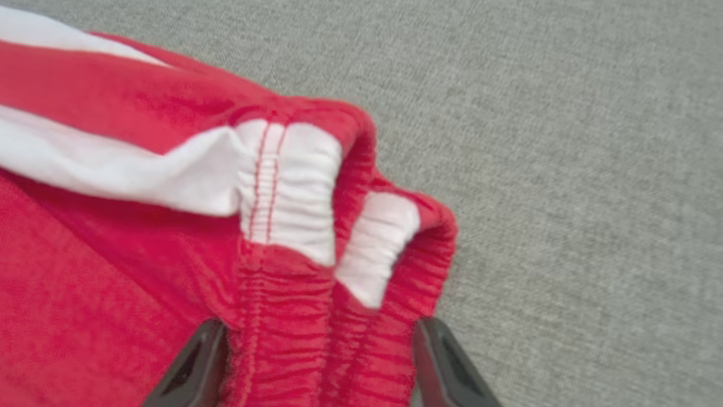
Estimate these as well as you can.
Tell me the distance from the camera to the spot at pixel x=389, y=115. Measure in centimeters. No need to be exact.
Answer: Measured from the camera, the spot at pixel x=389, y=115 is 13 centimeters away.
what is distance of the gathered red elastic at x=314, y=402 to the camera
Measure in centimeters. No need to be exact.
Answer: Judging by eye, the gathered red elastic at x=314, y=402 is 8 centimeters from the camera.
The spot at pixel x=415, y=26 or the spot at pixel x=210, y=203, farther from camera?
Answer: When the spot at pixel x=415, y=26 and the spot at pixel x=210, y=203 are compared by camera distance, the farther is the spot at pixel x=415, y=26.
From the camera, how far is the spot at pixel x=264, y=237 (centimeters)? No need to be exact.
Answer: Measured from the camera, the spot at pixel x=264, y=237 is 8 centimeters away.
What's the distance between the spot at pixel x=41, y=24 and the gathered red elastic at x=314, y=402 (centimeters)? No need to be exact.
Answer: In the real scene, the spot at pixel x=41, y=24 and the gathered red elastic at x=314, y=402 are separated by 12 centimeters, point to point.
